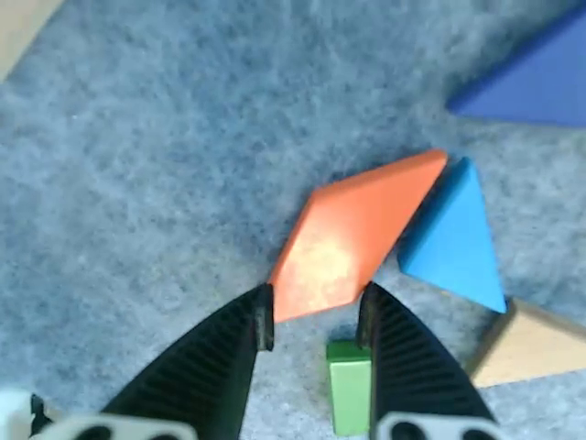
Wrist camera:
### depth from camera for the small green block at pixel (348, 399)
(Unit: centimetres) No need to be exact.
13cm.

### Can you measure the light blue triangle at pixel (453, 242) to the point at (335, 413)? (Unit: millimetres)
approx 72mm

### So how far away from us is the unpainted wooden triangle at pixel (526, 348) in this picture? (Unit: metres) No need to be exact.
0.12m from the camera.

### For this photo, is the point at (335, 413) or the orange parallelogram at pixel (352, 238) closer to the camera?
The orange parallelogram at pixel (352, 238) is the nearer one.

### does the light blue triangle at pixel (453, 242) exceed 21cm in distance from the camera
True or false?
false

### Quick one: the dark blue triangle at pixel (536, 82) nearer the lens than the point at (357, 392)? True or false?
true

